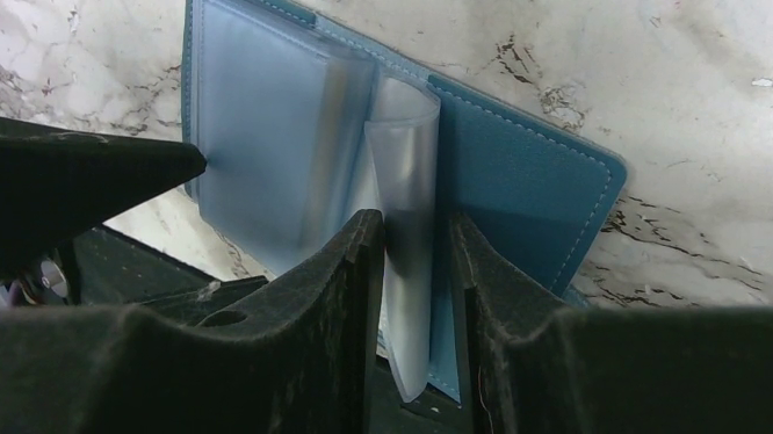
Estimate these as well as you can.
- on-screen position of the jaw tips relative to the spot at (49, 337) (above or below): above
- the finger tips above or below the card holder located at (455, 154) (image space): below
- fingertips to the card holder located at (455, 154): 24 mm
